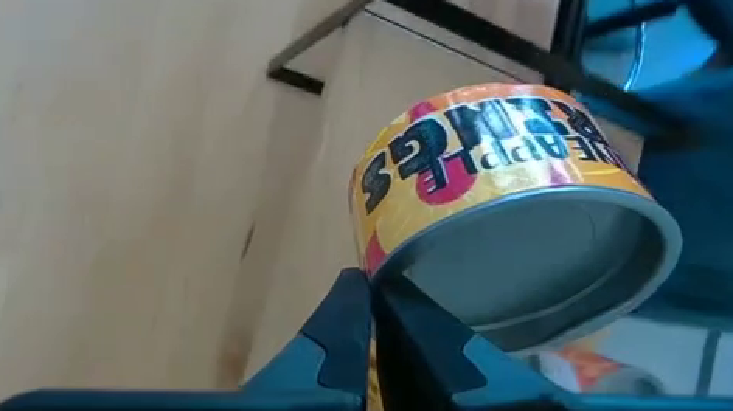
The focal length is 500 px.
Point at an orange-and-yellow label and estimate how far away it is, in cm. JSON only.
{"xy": [489, 141], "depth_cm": 10.1}
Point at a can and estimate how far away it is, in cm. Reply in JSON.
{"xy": [552, 278], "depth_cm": 12.8}
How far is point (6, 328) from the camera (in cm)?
31.7
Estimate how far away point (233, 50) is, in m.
0.36
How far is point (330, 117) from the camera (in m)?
0.23
